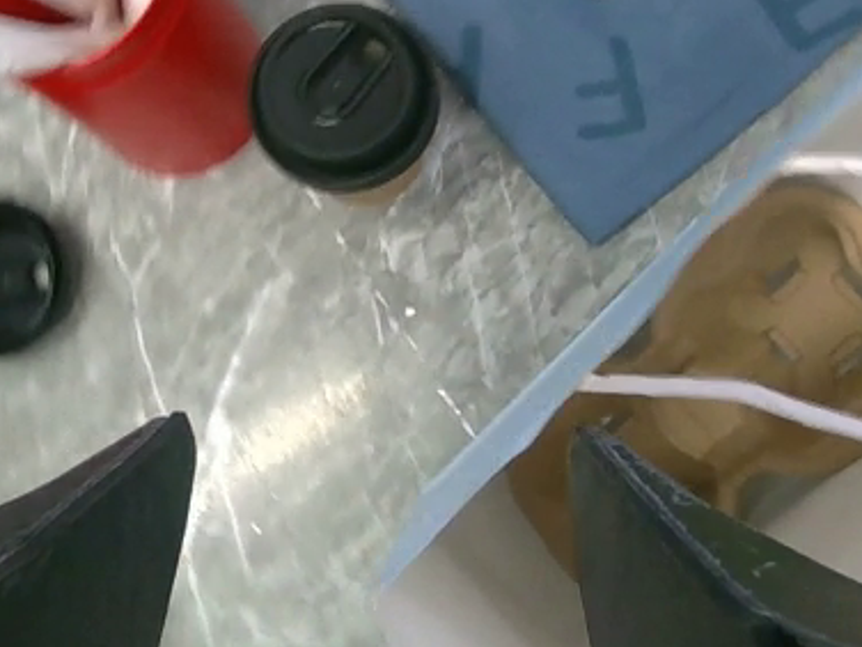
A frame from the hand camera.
What direction, left or right, puts the gripper in line with the lid located at [342, 97]? Reply in plain English.
From the hand's current position, the lid located at [342, 97] is to the left.
Quick one: lateral offset from the jaws to the red cup? Report lengths in cm. Round it. Reply in plain English.
The horizontal offset in the image from the tool tip to the red cup is 11 centimeters to the left.
If the end effector travels 62 centimeters straight along where it's pointed, does it stop short of the lid located at [342, 97]? Return a boolean.
false
Along the gripper's pointing direction, how far is the fingertip plane from the red cup? Report lengths in cm. Round it. Reply in plain English.
Along the tool axis, the red cup sits beyond the tool tip by 26 centimeters.
